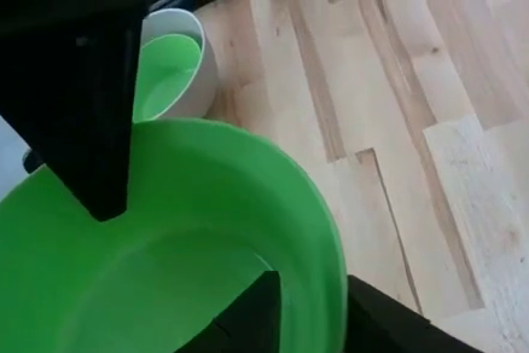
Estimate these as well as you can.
Q1. How far off is the bright green bowl at (69, 291) from whoever took this picture in inches? Reply in plain English.
A1. Estimated at 5.9in.

Q2. Give the lateral move that would center the gripper on the bright green bowl at (69, 291). Use inches. Reply in plain English.
A2. For the bright green bowl at (69, 291): 3.5in to the left.

